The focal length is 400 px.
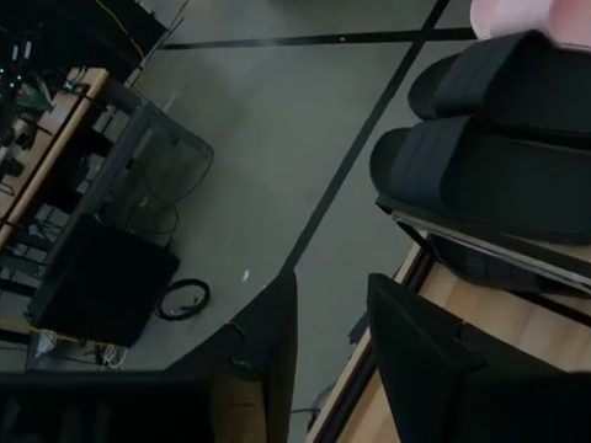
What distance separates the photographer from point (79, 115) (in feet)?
7.005

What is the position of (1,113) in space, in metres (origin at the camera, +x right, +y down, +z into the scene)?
(-1.797, -0.659, 2.419)

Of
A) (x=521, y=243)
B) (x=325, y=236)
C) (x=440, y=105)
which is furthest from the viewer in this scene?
(x=325, y=236)

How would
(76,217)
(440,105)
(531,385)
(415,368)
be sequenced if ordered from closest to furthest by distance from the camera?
(531,385) → (415,368) → (440,105) → (76,217)

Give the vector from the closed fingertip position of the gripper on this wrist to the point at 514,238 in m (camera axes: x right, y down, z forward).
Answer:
(0.171, -0.006, 0.219)

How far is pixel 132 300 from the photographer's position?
228.9 centimetres

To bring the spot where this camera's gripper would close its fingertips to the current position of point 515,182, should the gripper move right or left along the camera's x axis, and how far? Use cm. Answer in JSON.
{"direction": "right", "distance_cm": 17.7}

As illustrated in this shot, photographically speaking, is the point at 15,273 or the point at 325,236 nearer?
the point at 325,236

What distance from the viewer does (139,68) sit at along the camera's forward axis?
4449mm

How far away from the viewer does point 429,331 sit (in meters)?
0.071

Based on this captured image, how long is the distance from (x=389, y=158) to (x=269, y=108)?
2.285m

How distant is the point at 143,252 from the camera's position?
2.300m

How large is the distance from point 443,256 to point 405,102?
156.0 cm

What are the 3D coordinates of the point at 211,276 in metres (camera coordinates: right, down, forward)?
(-0.472, 0.307, 2.228)

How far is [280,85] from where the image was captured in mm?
2650

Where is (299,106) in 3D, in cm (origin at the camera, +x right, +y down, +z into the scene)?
(2.6, -69.6, 241.8)

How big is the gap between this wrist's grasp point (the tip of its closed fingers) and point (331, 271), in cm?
164.8

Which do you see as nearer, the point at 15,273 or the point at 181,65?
the point at 15,273

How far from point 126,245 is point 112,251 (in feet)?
0.257

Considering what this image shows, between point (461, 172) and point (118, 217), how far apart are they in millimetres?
2895

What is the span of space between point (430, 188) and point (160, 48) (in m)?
4.864

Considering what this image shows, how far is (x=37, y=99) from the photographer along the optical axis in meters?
2.323

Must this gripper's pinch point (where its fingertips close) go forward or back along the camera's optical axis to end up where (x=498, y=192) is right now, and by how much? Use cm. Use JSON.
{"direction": "forward", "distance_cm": 23.4}

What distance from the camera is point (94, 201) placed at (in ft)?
7.695

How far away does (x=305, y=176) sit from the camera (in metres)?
2.104

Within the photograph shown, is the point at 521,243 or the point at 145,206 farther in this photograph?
the point at 145,206

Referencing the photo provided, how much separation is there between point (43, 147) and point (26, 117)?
11.58 inches
